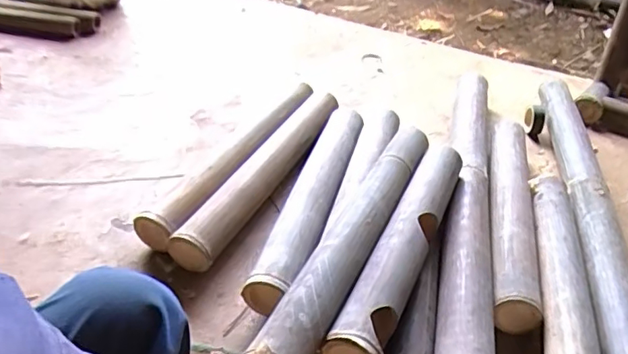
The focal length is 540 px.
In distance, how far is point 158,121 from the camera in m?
1.231

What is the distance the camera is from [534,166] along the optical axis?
1.150 meters

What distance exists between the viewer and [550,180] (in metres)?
1.023

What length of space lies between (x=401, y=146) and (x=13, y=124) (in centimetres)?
85.6

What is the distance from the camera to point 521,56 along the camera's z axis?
2.141 metres

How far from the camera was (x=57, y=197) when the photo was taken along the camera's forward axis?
3.272 feet

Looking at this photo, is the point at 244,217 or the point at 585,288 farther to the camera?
the point at 244,217

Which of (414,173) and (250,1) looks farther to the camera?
(250,1)

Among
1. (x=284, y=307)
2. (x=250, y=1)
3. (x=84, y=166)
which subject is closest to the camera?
(x=284, y=307)

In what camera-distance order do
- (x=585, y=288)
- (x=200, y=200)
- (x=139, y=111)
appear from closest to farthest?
(x=585, y=288) < (x=200, y=200) < (x=139, y=111)

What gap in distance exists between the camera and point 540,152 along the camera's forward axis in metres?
1.224

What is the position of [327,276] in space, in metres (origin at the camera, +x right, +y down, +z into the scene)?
(0.018, 0.129, 0.704)

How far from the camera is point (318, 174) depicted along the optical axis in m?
0.996

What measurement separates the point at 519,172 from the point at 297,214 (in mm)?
453

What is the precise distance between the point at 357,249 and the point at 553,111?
761 millimetres

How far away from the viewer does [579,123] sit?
4.044 feet

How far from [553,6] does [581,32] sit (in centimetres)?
27.6

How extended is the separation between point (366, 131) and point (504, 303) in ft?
1.600

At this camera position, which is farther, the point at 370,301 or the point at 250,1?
the point at 250,1

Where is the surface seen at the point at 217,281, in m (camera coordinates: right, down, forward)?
(-0.148, 0.162, 0.848)

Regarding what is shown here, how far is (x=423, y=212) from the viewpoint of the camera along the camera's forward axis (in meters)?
0.849

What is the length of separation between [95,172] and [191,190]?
10.51 inches

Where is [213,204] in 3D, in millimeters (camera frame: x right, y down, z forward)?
(-167, 46, 909)
